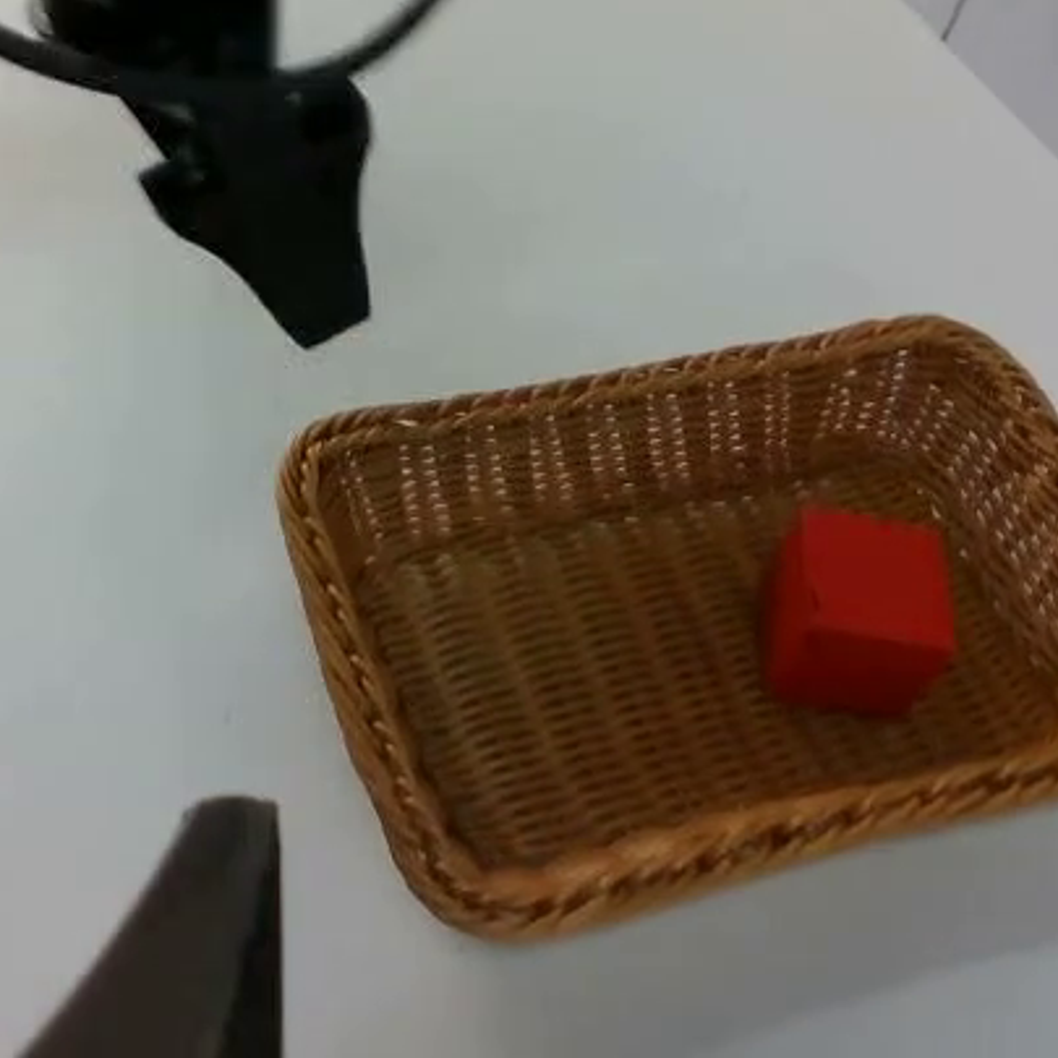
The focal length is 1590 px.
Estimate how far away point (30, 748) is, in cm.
54.7
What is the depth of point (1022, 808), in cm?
57.1
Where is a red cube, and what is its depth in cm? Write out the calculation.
Position in the image: (858, 607)
Endpoints: (848, 713), (874, 516)
Span in pixels = sqrt((874 - 848)**2 + (713 - 516)**2) = 199 px
Physical span ~ 7.1 cm
Depth = focal length * physical span / span in pixels = 1590 * 7.1 / 199 = 56.7 cm
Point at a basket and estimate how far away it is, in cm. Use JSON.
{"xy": [722, 589], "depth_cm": 60.3}
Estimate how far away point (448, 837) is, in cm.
53.0
